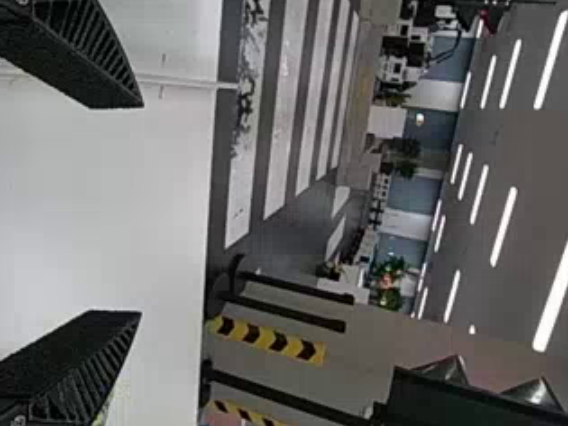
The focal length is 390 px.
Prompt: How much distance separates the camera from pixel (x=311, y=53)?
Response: approx. 3684mm

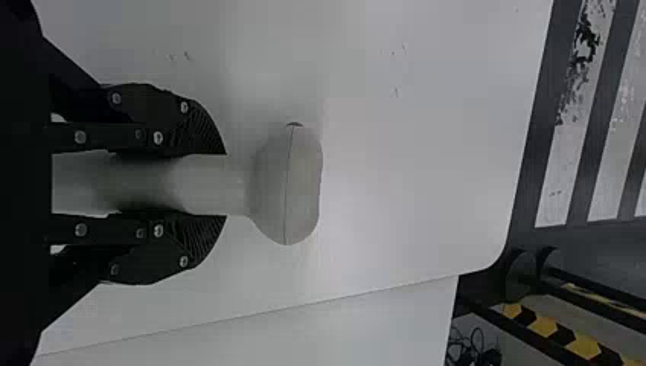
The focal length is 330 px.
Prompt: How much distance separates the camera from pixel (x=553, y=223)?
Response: approx. 2112mm

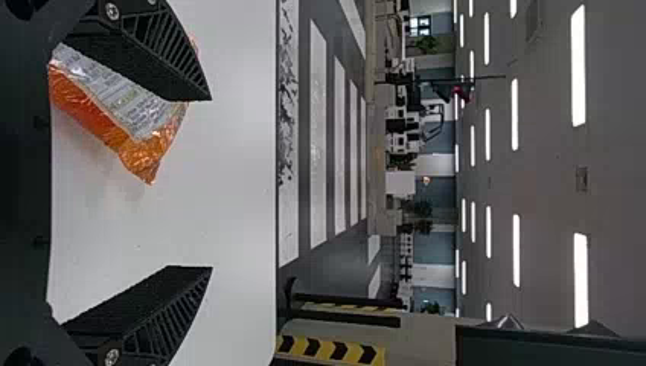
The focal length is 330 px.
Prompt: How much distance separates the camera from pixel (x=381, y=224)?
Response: approx. 6715mm

